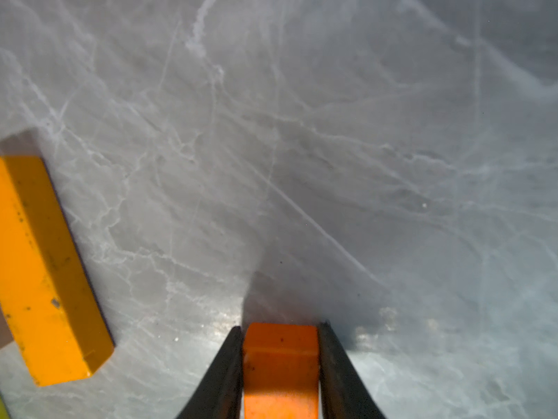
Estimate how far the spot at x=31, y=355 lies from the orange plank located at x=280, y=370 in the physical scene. ~10.9 cm
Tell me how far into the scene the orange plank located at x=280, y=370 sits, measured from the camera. ~8.2 cm
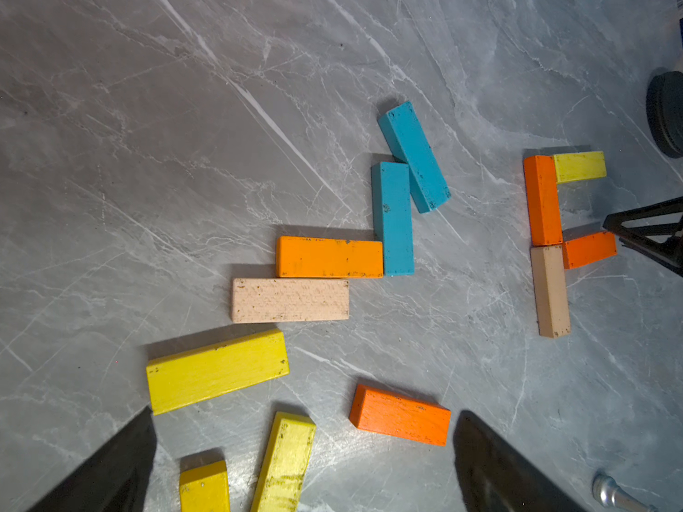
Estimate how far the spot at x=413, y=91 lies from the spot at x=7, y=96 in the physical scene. ~30.3 cm
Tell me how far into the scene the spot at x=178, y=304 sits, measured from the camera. ~19.8 cm
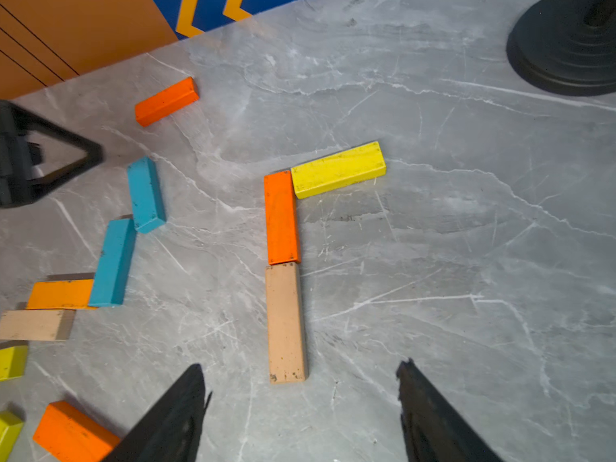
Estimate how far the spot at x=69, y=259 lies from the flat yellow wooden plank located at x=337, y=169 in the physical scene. ~34.2 cm
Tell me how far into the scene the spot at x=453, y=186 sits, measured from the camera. ~25.1 cm
